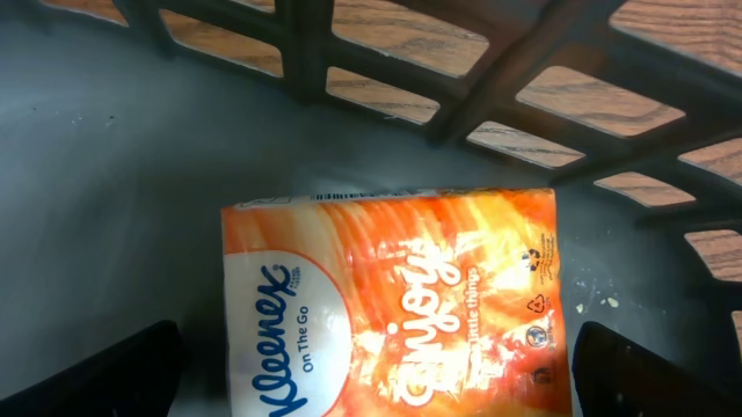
<question>Find the offset of the red-orange pack from the fingertip point, expressed in the gripper frame.</question>
<answer>right 0.6 centimeters, up 1.8 centimeters, back 1.2 centimeters</answer>
